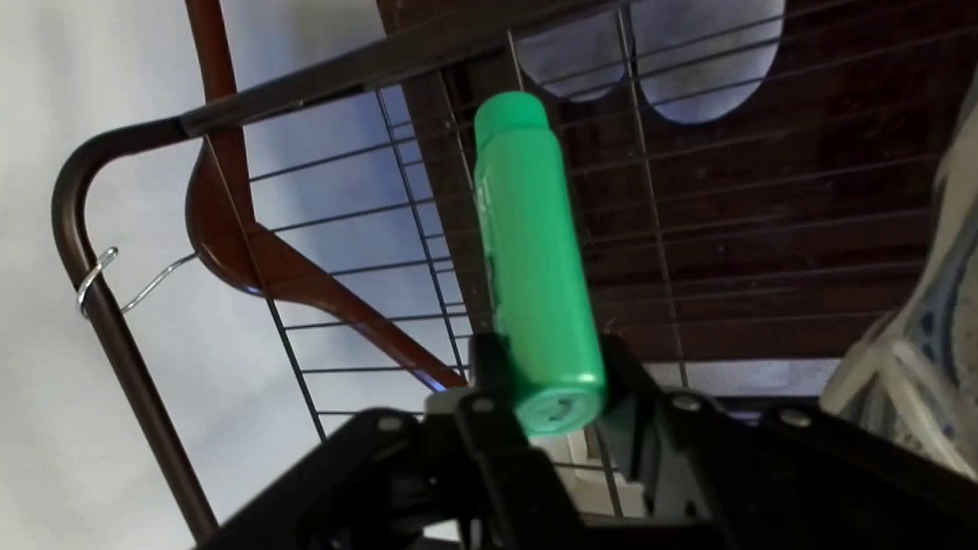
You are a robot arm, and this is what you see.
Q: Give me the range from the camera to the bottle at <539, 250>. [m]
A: Maybe 0.161 m.
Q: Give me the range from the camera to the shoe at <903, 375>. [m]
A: Maybe 0.180 m.
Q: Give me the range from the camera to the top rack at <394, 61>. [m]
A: Maybe 0.284 m.
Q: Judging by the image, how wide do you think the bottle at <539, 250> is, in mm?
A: About 24 mm, judging by the image.
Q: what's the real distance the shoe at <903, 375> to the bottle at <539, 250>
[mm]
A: I'd say 112 mm.
